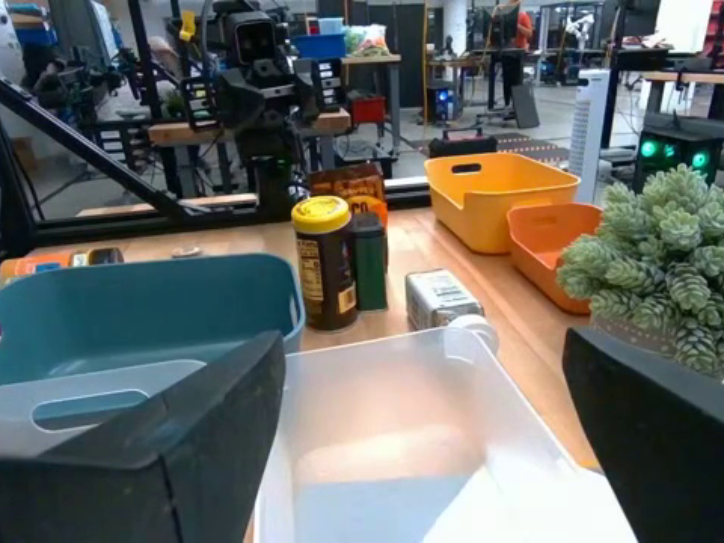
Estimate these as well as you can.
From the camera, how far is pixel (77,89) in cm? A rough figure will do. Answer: It's about 178 cm away.
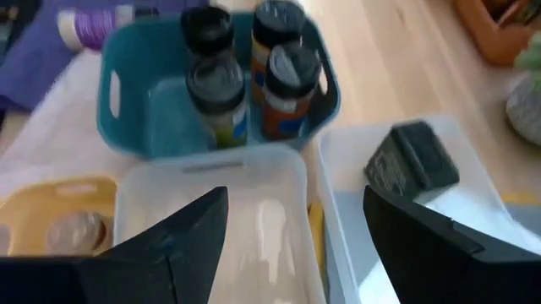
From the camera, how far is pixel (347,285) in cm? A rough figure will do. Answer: It's about 24 cm away.
